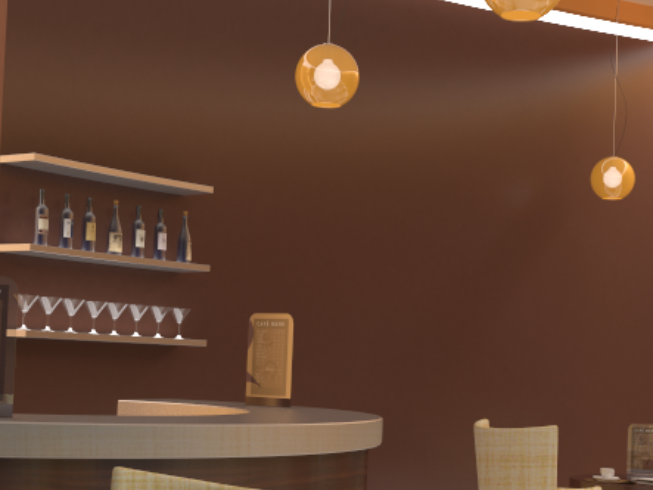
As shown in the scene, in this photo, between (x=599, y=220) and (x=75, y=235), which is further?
(x=599, y=220)

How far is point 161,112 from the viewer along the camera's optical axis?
754 centimetres

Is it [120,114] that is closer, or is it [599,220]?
[120,114]

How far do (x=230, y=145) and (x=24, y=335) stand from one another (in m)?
2.00

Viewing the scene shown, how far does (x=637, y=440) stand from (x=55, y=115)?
385cm

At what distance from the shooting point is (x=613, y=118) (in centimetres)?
955

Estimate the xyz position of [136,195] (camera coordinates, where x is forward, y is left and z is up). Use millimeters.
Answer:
(7381, 1058, 272)

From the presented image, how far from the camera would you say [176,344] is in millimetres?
7225

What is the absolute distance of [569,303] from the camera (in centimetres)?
929

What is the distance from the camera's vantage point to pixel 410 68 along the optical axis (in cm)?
878

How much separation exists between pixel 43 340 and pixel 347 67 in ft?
7.20

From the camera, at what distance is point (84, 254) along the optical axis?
6.76 metres

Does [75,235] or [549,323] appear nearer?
[75,235]

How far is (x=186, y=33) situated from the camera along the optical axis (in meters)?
7.69

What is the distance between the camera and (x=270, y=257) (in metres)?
8.05

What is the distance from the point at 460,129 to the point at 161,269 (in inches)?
102

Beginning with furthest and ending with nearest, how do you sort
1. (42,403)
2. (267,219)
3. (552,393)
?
(552,393) → (267,219) → (42,403)

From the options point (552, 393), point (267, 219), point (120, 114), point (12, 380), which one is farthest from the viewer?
point (552, 393)

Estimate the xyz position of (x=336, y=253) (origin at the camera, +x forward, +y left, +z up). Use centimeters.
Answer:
(837, -7, -5)

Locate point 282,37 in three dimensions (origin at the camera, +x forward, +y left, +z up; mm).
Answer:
(8186, 269, 1276)

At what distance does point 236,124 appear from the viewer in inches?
312

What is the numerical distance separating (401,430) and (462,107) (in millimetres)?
2241

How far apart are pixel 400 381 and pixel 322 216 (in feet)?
4.03
